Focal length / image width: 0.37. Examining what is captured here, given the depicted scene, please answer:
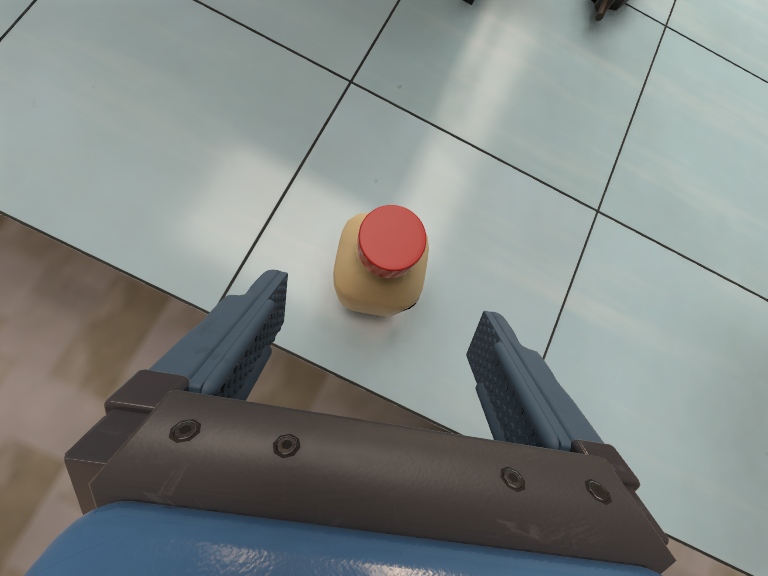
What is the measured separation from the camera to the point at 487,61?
0.381 meters

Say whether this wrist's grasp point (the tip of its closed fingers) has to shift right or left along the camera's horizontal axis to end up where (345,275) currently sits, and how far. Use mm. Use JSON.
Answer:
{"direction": "left", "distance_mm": 26}

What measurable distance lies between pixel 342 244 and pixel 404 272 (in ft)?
0.193

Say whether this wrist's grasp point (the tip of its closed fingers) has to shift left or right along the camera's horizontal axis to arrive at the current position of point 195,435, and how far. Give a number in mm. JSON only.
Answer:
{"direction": "left", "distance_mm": 32}

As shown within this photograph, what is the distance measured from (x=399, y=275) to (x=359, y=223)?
5.2 centimetres

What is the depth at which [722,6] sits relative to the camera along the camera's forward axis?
1.442ft

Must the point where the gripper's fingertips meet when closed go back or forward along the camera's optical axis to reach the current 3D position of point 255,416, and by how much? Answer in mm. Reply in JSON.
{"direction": "back", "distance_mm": 93}

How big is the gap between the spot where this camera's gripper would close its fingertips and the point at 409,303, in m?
0.068

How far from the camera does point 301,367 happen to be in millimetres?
1123

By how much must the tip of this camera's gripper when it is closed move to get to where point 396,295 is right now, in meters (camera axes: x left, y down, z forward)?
(-0.009, -0.009, 0.059)

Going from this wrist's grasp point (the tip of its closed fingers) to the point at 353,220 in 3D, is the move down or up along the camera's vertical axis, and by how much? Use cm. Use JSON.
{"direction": "up", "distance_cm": 6.2}

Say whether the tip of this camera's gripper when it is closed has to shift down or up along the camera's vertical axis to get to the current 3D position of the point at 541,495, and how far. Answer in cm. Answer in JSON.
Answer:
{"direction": "down", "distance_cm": 2.5}

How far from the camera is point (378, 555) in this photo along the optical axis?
0.043 metres

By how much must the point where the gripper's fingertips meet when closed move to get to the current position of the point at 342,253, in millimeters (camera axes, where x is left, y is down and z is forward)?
(28, -38, 62)

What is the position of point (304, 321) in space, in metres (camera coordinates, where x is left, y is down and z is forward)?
(0.080, 0.034, 0.311)

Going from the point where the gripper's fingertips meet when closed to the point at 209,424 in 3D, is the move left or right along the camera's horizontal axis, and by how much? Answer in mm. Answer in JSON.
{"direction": "left", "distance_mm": 31}

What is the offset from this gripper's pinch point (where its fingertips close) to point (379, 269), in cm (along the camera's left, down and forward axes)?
(0.2, -2.4, 1.9)

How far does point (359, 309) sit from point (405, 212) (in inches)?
5.02

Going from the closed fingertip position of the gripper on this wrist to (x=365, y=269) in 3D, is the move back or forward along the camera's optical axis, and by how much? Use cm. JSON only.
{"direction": "forward", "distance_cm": 4.9}

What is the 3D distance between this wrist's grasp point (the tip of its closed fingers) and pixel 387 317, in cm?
16.9
